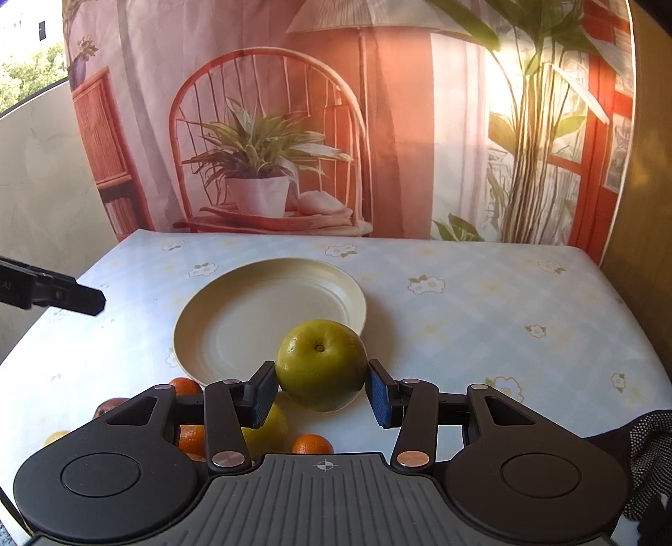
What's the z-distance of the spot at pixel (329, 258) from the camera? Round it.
Approximately 0.42 meters.

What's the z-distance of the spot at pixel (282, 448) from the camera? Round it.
Approximately 0.20 meters.

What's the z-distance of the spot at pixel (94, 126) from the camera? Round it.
Approximately 0.54 meters.

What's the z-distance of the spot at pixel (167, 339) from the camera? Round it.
Approximately 0.32 meters.

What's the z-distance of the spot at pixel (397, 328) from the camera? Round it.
Approximately 0.30 meters.

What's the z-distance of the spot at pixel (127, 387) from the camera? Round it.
Approximately 0.27 meters.

